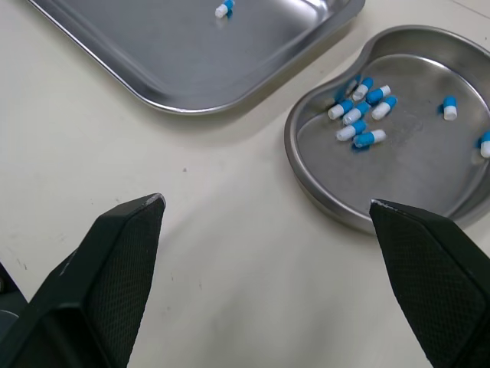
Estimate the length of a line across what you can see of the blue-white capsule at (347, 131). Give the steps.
Physical size ≈ 2.2 cm
Edge pixels: (336, 138), (365, 123)
Size in pixels = √((365 - 336)² + (138 - 123)²) = 33 px
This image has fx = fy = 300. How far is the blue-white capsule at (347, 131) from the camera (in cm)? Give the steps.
Depth = focal length · physical size / size in pixels = 300 · 2.2 / 33 = 20.0 cm
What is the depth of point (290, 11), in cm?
25.9
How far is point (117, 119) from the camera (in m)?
0.196
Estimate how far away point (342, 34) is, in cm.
24.4
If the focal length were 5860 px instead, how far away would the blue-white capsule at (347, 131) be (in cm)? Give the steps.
Depth = focal length · physical size / size in pixels = 5860 · 2.2 / 33 = 390.7 cm
